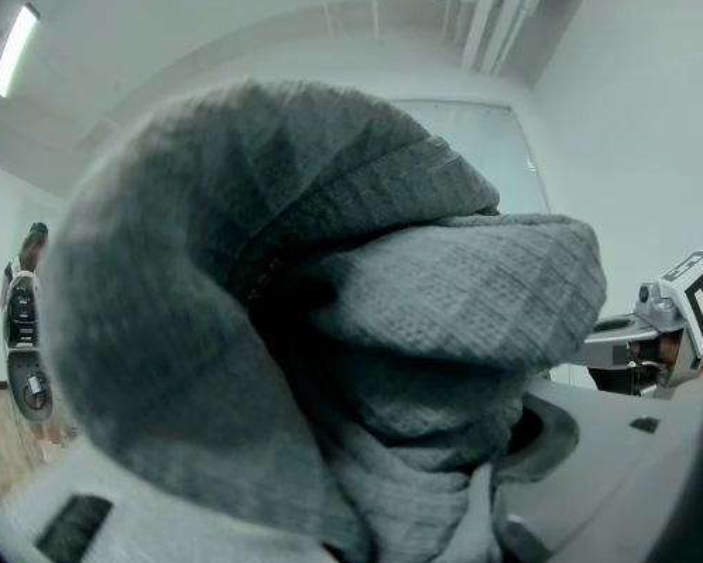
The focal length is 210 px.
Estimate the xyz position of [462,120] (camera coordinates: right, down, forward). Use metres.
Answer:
(0.633, -0.971, 0.957)

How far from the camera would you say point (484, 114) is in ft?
3.069

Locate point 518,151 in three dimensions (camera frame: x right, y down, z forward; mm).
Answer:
(960, -768, 877)

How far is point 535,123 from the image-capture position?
0.850 m

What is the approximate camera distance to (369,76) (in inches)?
42.35

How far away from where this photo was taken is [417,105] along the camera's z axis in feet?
3.333

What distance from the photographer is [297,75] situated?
1.180 metres

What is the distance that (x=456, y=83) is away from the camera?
3.170 ft

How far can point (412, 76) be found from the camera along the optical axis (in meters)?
1.023

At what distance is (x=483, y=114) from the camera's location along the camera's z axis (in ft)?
3.073

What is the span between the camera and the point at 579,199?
0.696 m
